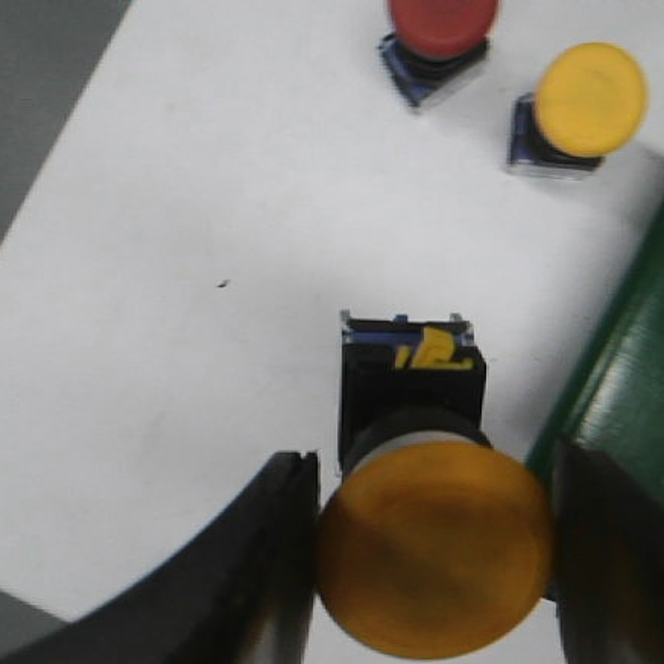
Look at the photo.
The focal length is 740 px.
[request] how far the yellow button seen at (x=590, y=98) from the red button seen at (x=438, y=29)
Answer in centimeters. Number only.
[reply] 5.7
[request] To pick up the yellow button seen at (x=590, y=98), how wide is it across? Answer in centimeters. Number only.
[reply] 3.8
